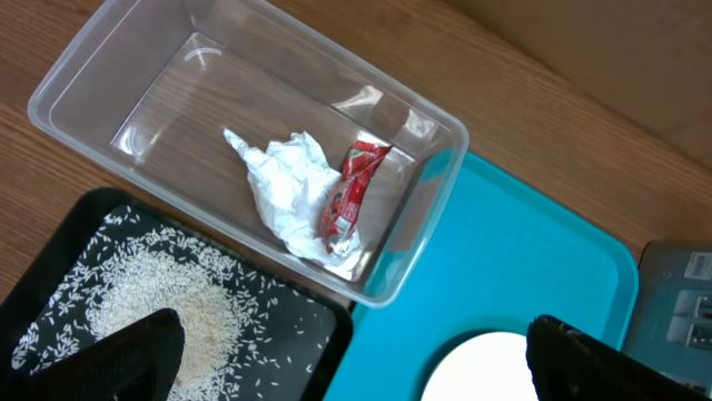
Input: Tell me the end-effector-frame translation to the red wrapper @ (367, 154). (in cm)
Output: 1.0 cm to the right, 5.4 cm down, 30.4 cm forward
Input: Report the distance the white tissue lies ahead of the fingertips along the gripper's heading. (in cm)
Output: 25.0 cm
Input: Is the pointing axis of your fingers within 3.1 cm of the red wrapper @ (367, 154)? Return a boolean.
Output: False
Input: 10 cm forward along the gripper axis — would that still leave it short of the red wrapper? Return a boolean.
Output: True
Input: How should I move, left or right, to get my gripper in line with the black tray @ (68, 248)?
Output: Left
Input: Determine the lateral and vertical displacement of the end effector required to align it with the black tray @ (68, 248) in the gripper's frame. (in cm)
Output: 26.4 cm to the left, 11.0 cm down
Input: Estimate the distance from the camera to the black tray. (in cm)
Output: 32.7 cm
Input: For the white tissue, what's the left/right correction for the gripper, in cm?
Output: 6.2 cm to the left
